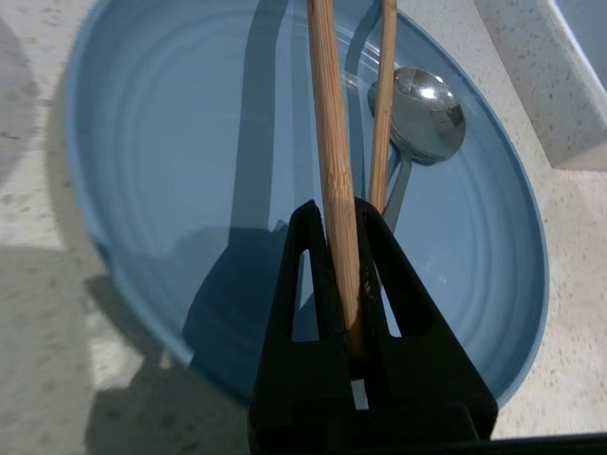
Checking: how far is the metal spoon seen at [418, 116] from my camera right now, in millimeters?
~198 millimeters
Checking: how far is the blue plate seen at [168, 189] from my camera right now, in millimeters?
~135 millimeters
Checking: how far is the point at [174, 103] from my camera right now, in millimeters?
~151 millimeters
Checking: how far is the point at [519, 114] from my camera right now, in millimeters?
~289 millimeters
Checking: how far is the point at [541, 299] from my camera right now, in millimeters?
~174 millimeters
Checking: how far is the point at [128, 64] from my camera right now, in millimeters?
~143 millimeters
